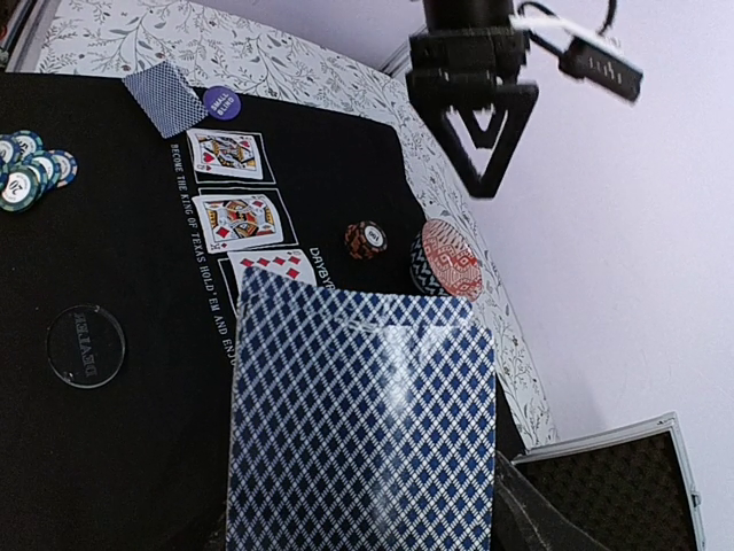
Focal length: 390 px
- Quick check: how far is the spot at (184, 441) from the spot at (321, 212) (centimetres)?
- 28.8 centimetres
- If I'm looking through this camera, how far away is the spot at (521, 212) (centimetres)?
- 65.1 centimetres
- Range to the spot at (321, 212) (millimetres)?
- 444 millimetres
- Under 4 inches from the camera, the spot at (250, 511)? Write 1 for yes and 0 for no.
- 1
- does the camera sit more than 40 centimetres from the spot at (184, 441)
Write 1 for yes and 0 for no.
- 0
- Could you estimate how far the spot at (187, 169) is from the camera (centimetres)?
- 34.4 centimetres
